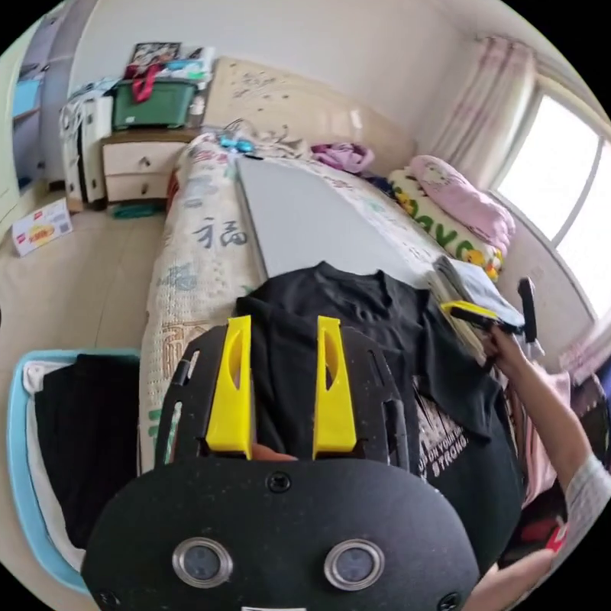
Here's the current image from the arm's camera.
**Question:** From where this photo was taken, how far away is point column 359, row 158, in m?
**Answer:** 1.455

**Question:** How much is the distance from point column 303, row 437 to point column 470, row 244, in m?
**Answer:** 1.352

**Question:** Which is the more faraway one, point column 278, row 185 or point column 470, row 244?
**Answer:** point column 470, row 244

**Question:** camera to point column 460, row 271 distance pls
Answer in m.
**Answer:** 0.520

**Question:** please estimate depth for point column 427, row 379
Answer in m.
**Answer:** 0.308

